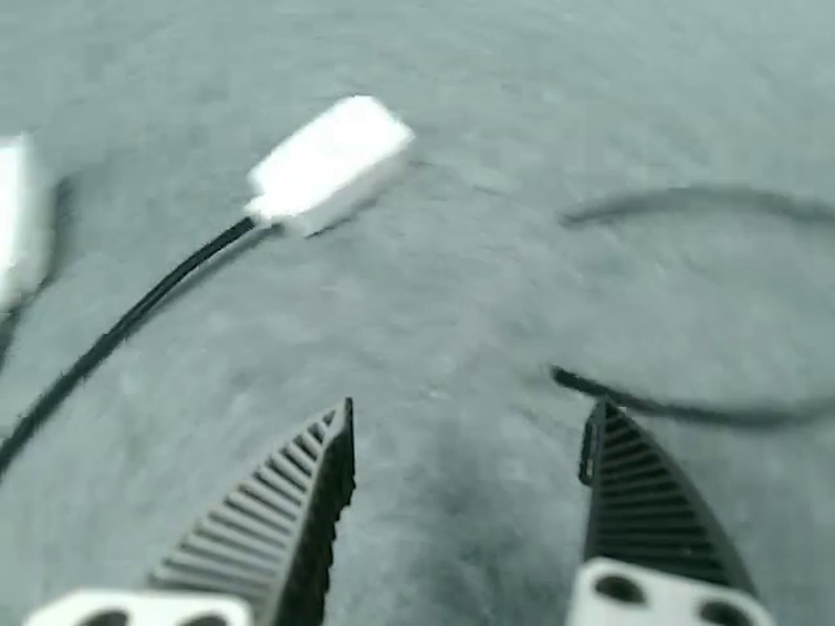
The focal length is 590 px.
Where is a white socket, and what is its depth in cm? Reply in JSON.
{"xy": [334, 162], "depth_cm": 20.7}
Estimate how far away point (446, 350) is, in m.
0.192
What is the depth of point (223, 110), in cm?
24.5
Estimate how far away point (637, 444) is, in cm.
11.3
